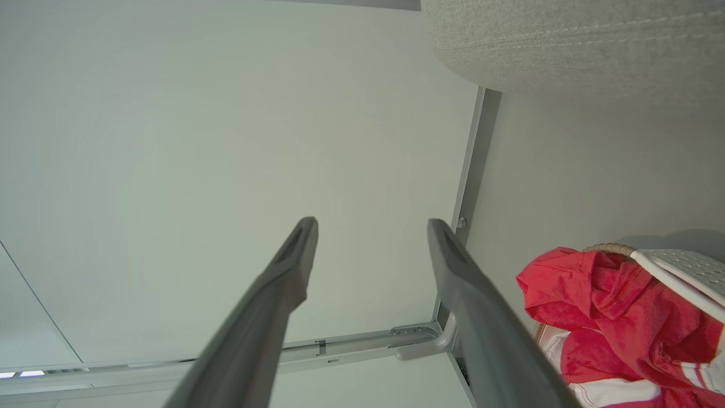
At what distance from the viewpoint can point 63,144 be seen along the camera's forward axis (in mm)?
552

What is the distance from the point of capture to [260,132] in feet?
2.032

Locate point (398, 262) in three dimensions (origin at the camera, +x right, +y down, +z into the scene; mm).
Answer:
(114, 180, 857)

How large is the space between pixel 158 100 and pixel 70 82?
16.0cm

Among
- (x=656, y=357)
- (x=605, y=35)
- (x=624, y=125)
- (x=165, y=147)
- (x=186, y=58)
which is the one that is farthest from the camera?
(x=165, y=147)

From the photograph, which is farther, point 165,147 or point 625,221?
point 165,147

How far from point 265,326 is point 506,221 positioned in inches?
29.19

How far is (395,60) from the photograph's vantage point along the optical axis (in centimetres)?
60.1

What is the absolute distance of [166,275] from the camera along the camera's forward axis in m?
0.734

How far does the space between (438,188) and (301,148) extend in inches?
14.86

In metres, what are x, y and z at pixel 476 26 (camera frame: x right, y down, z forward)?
(0.100, -0.154, 0.237)

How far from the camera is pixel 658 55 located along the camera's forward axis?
124 mm

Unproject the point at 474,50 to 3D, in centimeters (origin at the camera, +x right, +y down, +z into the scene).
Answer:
(10.7, -14.6, 26.1)

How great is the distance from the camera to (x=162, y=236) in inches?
26.85

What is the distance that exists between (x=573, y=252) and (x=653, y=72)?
258mm

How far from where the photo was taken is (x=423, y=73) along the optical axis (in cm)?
62.3

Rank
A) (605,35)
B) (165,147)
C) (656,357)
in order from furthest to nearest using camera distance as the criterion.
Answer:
(165,147), (656,357), (605,35)

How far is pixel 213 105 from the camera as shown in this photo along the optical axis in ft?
1.895

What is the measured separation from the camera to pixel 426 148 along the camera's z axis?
70.5 cm

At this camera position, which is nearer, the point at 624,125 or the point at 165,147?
the point at 624,125

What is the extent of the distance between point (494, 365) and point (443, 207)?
76.1cm

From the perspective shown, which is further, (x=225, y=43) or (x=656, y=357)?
(x=225, y=43)

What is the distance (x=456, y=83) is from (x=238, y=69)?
0.476 meters
